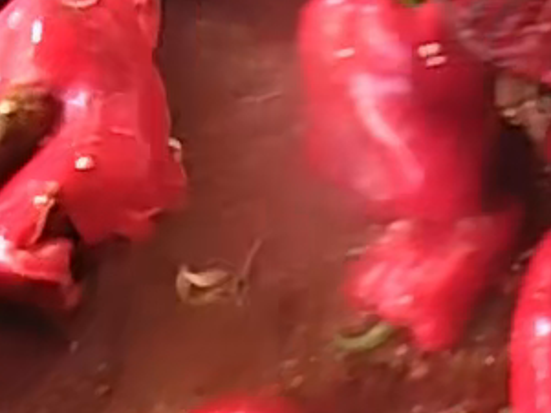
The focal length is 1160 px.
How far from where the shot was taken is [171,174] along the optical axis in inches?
15.14

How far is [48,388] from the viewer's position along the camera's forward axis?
25.85 inches

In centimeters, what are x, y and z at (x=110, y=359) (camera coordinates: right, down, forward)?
(-9.1, 8.6, 64.9)

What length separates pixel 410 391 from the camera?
613 mm

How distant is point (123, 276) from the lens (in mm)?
648

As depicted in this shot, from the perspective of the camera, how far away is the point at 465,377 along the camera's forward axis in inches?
24.13

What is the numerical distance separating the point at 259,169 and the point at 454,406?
174 mm

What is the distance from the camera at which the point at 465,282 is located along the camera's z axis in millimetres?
574

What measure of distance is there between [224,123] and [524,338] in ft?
0.701

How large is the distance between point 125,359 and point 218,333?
0.055 metres

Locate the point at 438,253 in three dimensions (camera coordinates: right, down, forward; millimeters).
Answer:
(80, 23, 565)

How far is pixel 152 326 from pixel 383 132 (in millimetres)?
193

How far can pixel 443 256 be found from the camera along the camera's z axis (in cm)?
56.2

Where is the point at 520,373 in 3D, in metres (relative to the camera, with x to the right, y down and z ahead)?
(0.122, 0.083, 0.564)

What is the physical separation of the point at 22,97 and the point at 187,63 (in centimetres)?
30.6

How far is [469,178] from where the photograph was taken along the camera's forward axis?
53.3 cm

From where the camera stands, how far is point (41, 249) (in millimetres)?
357
